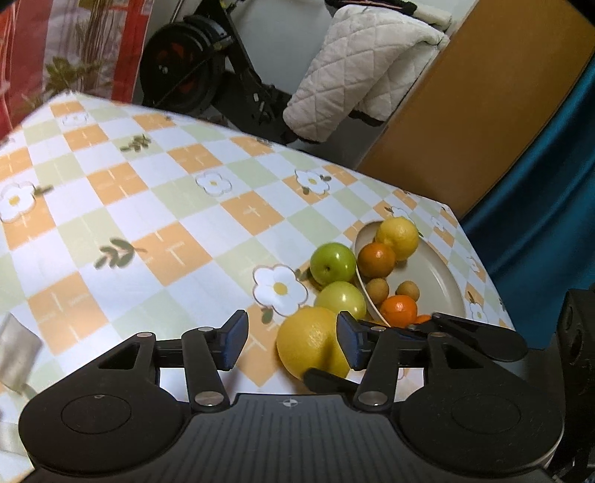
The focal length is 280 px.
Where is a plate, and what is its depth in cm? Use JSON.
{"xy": [424, 267], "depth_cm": 37.9}
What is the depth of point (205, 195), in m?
0.296
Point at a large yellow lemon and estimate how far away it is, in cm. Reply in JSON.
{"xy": [397, 232], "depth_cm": 32.5}
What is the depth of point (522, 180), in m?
0.509
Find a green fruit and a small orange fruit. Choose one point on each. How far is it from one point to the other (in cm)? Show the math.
Green fruit: pixel (333, 260), depth ≈ 26.2 cm
Small orange fruit: pixel (399, 309), depth ≈ 26.6 cm
Offset in the image plane ≈ 8.7 cm
Depth offset = 26.6 - 26.2 = 0.4 cm
Distance = √(offset in the image plane² + depth offset²) = √(8.7² + 0.4²) = 8.7 cm
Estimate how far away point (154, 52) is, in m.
0.884
